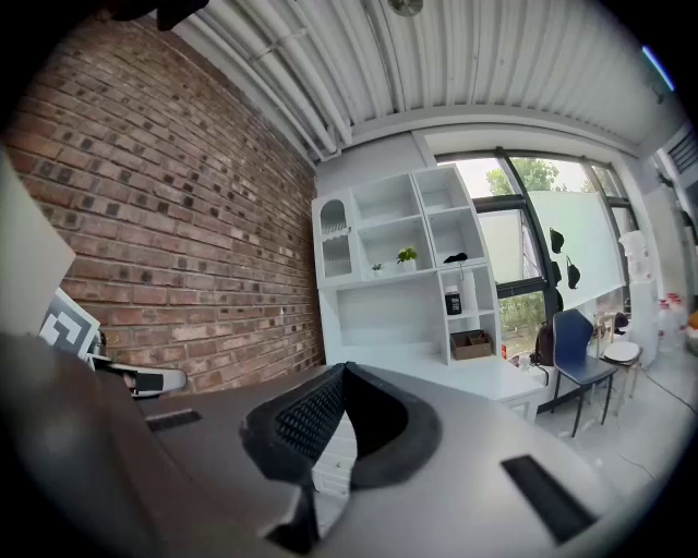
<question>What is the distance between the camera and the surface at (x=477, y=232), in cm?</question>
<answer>74.5</answer>
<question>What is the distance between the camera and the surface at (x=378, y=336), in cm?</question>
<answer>117.8</answer>
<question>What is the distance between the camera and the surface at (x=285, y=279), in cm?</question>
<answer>91.7</answer>
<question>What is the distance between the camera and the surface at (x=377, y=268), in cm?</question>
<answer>92.4</answer>
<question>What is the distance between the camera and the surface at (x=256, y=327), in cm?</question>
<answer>67.5</answer>
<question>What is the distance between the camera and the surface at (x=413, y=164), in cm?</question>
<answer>121.5</answer>
